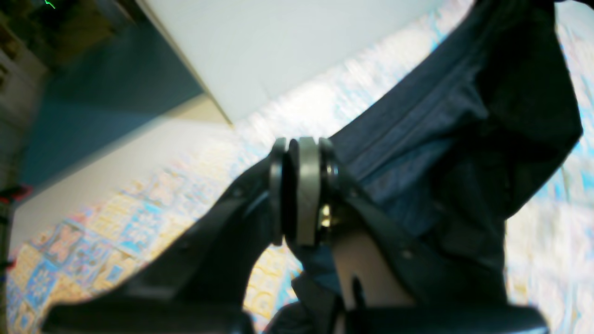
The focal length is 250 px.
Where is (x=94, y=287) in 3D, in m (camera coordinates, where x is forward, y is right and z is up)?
(0.469, -0.390, -0.222)

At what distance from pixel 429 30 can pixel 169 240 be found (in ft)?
2.38

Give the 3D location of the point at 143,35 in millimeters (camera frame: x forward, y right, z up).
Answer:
(1024, -649, 547)

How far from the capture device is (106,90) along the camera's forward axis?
33.84 inches

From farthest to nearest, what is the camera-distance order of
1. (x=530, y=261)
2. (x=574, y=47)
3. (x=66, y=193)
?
1. (x=66, y=193)
2. (x=574, y=47)
3. (x=530, y=261)

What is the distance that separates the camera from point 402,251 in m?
0.06

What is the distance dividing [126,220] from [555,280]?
728 millimetres

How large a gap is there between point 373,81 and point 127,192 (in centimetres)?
61.0

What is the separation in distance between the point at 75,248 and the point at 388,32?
2.674 feet

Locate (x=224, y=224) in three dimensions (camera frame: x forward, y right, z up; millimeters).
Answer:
(69, -21, -15)

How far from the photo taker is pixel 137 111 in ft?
2.42

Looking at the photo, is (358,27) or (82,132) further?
(82,132)

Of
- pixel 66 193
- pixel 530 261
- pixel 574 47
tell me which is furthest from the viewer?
pixel 66 193

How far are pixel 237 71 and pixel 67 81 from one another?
0.98 meters

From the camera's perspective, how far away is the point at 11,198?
2.229 ft

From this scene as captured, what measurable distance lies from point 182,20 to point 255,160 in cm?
26.8

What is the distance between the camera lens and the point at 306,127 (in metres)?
0.54

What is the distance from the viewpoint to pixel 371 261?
0.07 meters

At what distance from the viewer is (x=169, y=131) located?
0.65 meters

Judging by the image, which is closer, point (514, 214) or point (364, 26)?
point (514, 214)

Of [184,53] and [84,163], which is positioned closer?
[184,53]

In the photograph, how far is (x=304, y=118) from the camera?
552mm

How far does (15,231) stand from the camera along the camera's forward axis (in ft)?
1.98
